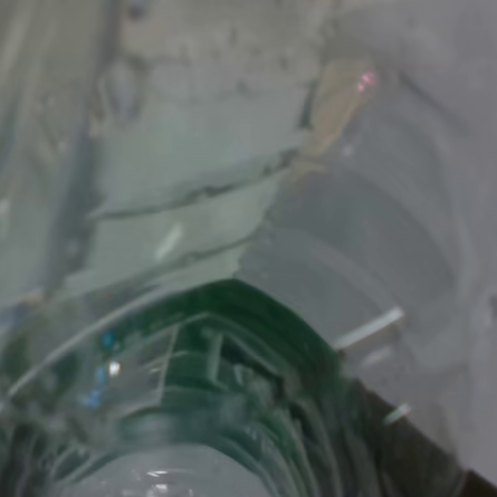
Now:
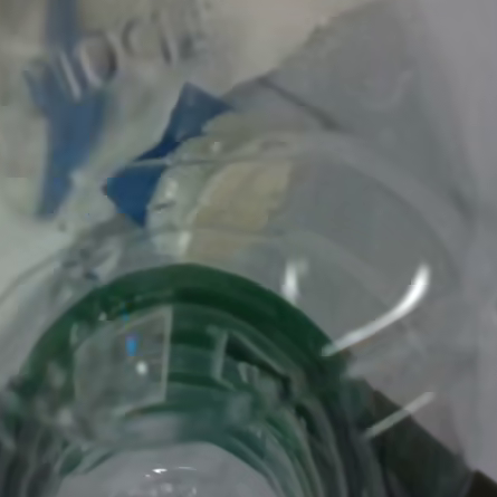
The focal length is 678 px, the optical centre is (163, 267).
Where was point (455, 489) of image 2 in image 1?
on the gripper
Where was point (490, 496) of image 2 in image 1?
on the gripper
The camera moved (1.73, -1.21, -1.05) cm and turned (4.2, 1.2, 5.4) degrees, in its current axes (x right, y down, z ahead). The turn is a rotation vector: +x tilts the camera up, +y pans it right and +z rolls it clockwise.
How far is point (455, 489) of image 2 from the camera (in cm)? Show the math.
In image 1: it moves with the camera, so can't triangulate
Estimated depth ≈ 9.7 cm
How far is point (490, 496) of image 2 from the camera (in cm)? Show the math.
In image 1: it moves with the camera, so can't triangulate
Estimated depth ≈ 8.6 cm
